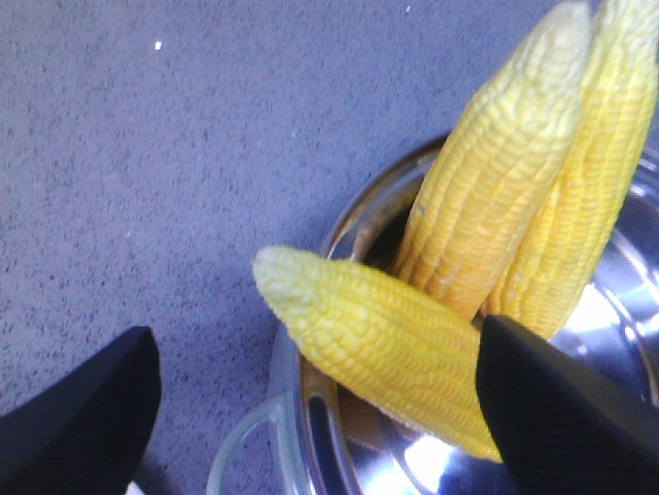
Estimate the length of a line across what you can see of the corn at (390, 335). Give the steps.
Physical span ≈ 4.4 cm
Edge pixels: (355, 394), (418, 291)
Apparent span = sqrt((418 - 355)^2 + (394 - 291)^2) = 121 px
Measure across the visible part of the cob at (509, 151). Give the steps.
Physical span ≈ 4.0 cm
Edge pixels: (458, 123), (555, 176)
Apparent span = sqrt((555 - 458)^2 + (176 - 123)^2) = 111 px
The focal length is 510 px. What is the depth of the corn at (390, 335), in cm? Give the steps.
Depth = focal length * physical span / apparent span = 510 * 4.4 / 121 = 18.5 cm
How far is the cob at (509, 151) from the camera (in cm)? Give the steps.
Depth = focal length * physical span / apparent span = 510 * 4.0 / 111 = 18.4 cm
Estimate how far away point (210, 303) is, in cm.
33.6
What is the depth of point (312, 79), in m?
0.420
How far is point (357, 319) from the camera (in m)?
0.169
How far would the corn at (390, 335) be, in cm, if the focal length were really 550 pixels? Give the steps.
Depth = focal length * physical span / apparent span = 550 * 4.4 / 121 = 20.0 cm
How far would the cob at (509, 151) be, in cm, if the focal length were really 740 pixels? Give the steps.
Depth = focal length * physical span / apparent span = 740 * 4.0 / 111 = 26.7 cm
